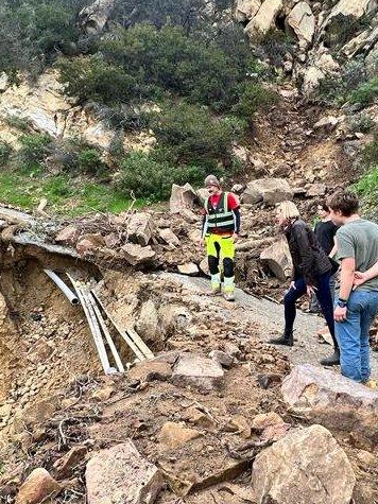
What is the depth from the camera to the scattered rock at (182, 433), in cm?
312.1
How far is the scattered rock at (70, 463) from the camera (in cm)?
297.1
